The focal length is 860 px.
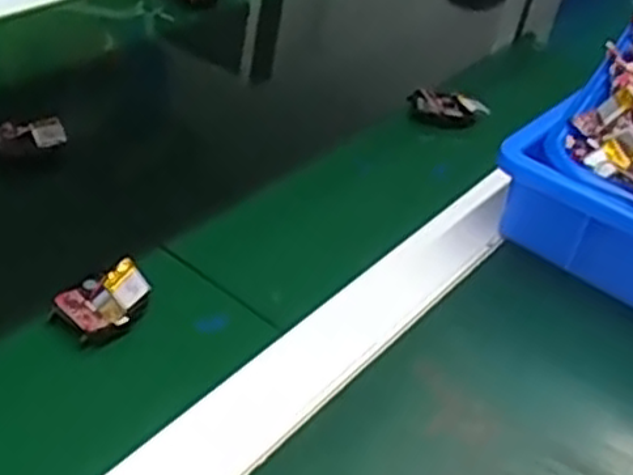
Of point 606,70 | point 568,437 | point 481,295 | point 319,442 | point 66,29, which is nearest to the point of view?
point 319,442

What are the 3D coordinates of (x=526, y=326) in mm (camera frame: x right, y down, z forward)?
(116, 48, 504)

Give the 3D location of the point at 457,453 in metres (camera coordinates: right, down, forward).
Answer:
(0.063, 0.097, 0.413)

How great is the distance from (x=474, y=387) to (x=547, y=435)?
3.9 cm

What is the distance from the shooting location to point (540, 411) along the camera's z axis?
0.452 m

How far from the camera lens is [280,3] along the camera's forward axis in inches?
91.01

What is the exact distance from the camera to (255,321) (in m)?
0.461

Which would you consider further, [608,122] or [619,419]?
[608,122]

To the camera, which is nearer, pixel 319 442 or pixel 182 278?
pixel 319 442

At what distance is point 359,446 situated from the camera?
39.8 cm

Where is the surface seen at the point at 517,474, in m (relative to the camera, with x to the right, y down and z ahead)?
(0.089, 0.106, 0.413)

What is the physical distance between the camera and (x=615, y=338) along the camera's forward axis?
20.41 inches

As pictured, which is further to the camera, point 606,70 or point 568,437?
point 606,70

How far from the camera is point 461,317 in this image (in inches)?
19.40

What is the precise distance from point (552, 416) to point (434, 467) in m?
0.080

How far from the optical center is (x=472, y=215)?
570 mm

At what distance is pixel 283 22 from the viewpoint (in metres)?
2.410

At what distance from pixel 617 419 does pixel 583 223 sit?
0.106m

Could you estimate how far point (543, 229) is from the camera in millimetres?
527

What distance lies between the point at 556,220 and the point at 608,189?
3.4 cm

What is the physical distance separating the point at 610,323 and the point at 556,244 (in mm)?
53

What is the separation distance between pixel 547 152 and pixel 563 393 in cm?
13.7

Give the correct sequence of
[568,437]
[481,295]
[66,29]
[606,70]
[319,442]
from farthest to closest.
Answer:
[66,29], [606,70], [481,295], [568,437], [319,442]
